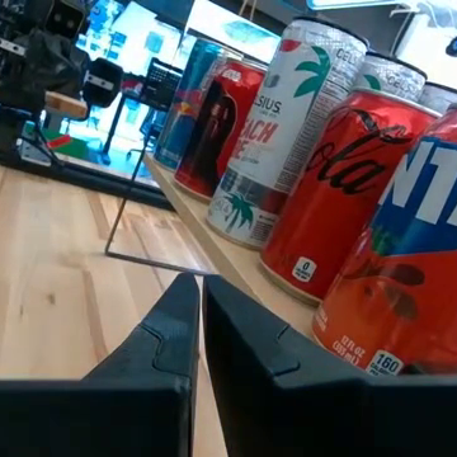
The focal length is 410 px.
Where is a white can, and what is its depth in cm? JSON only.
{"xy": [387, 75], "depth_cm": 27.6}
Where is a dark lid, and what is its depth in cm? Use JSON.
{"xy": [438, 86], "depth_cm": 29.8}
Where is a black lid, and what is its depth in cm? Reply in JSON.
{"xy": [370, 52], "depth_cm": 28.4}
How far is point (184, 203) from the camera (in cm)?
34.6
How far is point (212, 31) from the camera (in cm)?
394.7
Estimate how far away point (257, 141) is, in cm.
28.4
